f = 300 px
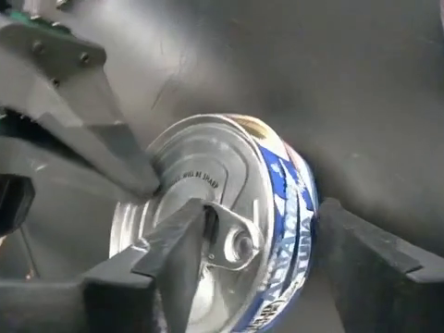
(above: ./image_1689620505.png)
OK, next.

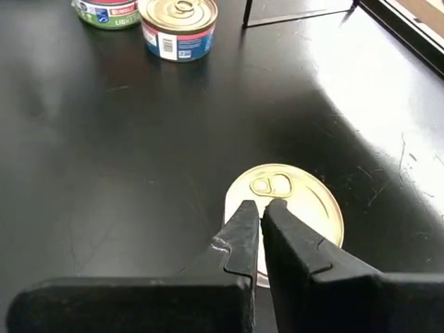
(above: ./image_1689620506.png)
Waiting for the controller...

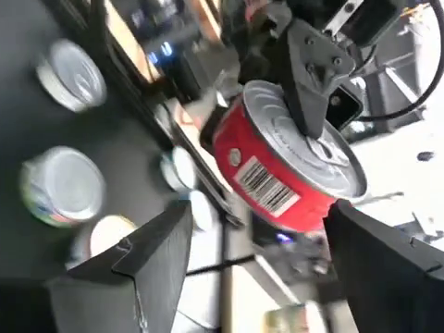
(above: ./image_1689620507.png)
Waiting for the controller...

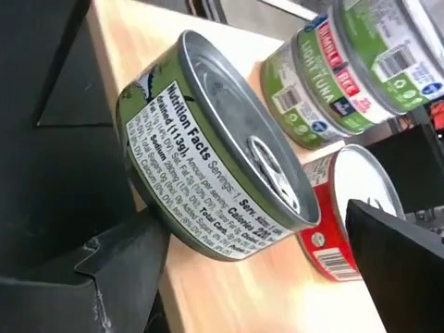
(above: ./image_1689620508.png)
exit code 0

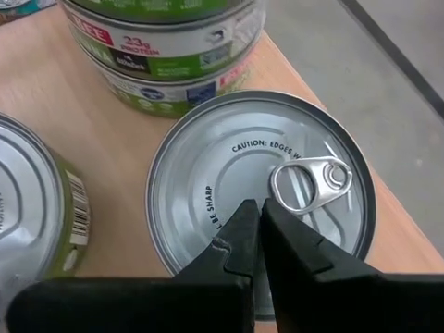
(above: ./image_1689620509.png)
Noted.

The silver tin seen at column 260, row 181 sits eleven centimetres from the camera.
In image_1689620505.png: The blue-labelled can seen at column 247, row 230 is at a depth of ten centimetres.
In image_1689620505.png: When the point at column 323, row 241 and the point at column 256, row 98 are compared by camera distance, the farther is the point at column 256, row 98.
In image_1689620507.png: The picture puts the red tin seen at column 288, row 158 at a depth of thirteen centimetres.
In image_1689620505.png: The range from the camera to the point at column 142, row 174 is thirteen centimetres.
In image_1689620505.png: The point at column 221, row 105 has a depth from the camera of twenty-two centimetres.
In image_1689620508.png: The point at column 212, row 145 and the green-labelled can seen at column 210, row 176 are one centimetre apart.
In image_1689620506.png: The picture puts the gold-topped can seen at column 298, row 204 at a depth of twenty-one centimetres.
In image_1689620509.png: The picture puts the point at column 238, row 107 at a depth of twelve centimetres.
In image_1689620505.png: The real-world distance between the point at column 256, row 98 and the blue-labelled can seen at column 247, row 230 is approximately twelve centimetres.
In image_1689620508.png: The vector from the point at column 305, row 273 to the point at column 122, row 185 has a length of eighteen centimetres.
